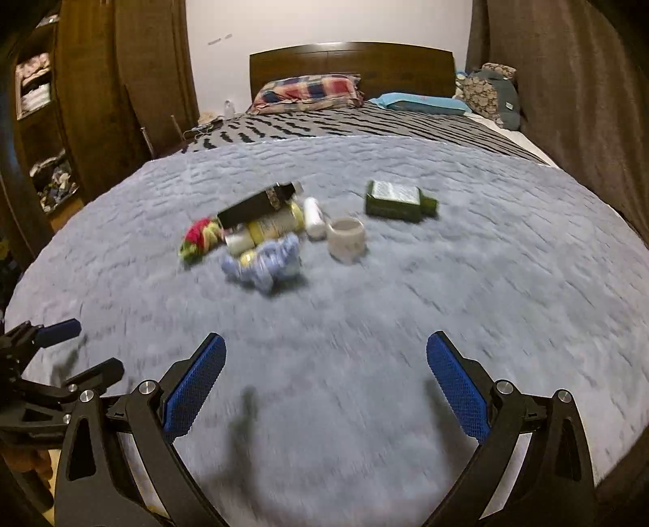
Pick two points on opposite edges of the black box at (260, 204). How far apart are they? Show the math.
Actual size: about 2.4 cm
Edges: (254, 193), (266, 216)
Size in the image = sqrt((266 - 254)^2 + (216 - 193)^2) = 26 px
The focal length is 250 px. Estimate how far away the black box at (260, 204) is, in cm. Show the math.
Depth = focal length * actual size / size in the image = 250 * 2.4 / 26 = 23.1 cm
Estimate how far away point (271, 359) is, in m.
0.149
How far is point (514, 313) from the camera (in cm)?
14.8
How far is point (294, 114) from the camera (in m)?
1.169
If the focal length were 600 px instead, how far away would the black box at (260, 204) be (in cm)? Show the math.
Depth = focal length * actual size / size in the image = 600 * 2.4 / 26 = 55.4 cm
